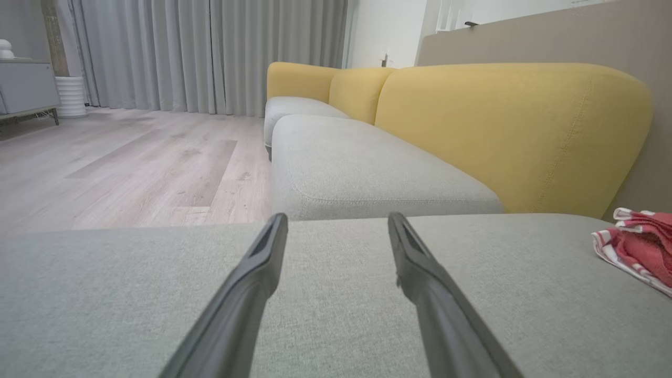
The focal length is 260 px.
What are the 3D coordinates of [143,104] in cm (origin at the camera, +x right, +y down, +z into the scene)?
(-223.8, -111.5, 291.8)

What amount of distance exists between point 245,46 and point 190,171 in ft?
7.408

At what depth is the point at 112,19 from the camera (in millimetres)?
2531

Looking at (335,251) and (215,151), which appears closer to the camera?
(335,251)

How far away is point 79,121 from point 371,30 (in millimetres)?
2746

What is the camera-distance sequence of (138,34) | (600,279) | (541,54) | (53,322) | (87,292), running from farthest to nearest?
(138,34) → (541,54) → (600,279) → (87,292) → (53,322)

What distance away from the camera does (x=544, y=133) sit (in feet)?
1.977

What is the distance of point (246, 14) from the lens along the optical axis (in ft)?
9.236

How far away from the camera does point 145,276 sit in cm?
22.1

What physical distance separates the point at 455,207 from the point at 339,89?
1.903m

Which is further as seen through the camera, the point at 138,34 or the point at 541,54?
the point at 138,34

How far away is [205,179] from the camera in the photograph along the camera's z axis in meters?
1.331

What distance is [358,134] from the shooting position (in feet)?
3.256

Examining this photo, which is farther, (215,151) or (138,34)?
(138,34)

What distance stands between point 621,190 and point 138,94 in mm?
3942

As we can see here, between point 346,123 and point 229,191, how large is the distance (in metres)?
0.655

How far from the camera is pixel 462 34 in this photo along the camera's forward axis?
128.2 centimetres

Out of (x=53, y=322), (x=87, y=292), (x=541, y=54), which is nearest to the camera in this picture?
(x=53, y=322)

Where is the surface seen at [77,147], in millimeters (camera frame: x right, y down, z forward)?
(-1623, -334, 1546)

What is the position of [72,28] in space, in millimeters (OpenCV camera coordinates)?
(-2722, -1782, 2453)

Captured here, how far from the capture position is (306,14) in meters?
2.959

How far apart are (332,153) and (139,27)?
3.318 metres

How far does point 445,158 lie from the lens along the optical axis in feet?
3.024
